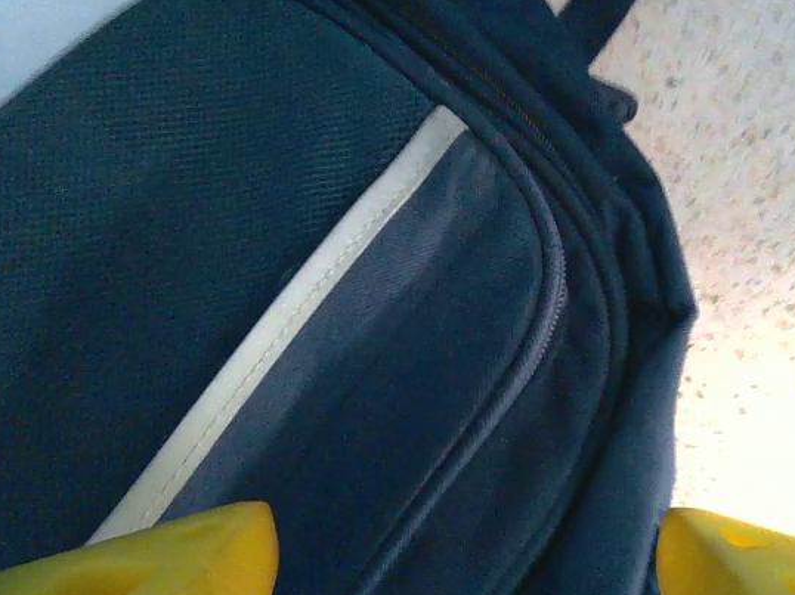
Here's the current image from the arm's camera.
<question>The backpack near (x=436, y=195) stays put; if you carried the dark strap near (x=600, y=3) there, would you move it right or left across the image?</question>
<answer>left</answer>
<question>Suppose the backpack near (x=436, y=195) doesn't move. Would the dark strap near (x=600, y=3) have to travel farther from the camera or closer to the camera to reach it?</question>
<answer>closer</answer>
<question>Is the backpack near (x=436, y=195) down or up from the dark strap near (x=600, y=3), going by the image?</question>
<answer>down</answer>
